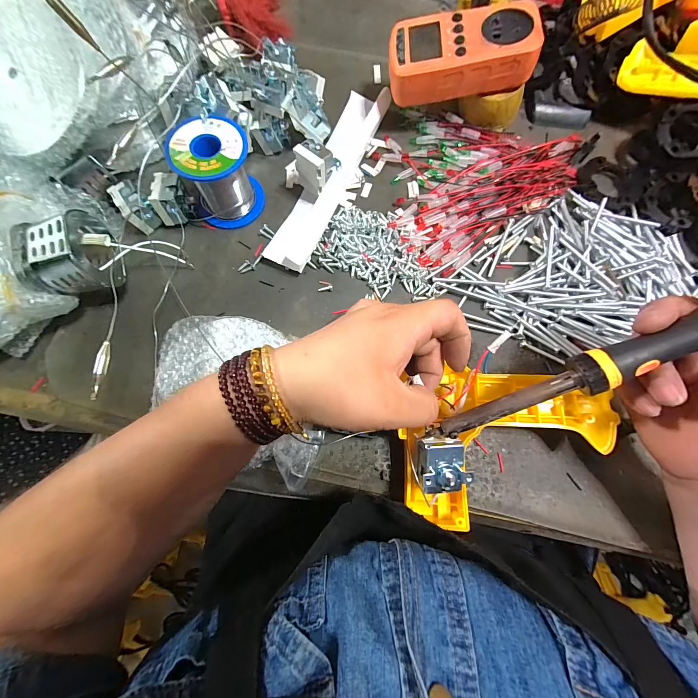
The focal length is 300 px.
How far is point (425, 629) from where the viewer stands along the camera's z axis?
15.1 centimetres

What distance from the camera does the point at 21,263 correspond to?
0.722 feet

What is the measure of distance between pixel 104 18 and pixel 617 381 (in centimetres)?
46.0

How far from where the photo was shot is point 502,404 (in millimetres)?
191

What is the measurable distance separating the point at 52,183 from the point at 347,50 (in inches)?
13.84

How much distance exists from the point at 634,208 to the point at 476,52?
0.209m

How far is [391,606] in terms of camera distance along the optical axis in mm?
164

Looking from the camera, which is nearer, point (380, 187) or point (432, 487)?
point (432, 487)

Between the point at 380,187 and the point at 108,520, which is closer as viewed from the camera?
the point at 108,520

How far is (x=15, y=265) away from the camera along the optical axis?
221 millimetres

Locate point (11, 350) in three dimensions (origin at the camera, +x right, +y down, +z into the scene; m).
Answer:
(-0.280, 0.001, 0.252)

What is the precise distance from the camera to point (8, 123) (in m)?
0.248

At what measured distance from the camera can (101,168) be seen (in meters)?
0.280

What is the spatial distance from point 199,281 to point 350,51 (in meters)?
0.338

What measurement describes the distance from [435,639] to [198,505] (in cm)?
14.1

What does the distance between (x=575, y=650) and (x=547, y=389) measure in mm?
125

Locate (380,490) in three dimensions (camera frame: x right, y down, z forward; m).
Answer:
(0.025, 0.111, 0.240)

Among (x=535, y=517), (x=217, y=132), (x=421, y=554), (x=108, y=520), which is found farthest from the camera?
(x=217, y=132)

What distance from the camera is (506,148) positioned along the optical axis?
30.5 cm

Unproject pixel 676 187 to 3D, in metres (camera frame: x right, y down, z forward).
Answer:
(0.318, -0.157, 0.295)

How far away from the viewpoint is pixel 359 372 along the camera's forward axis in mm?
153

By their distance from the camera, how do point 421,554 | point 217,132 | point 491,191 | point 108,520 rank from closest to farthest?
1. point 108,520
2. point 421,554
3. point 217,132
4. point 491,191

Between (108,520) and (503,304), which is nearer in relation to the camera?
(108,520)
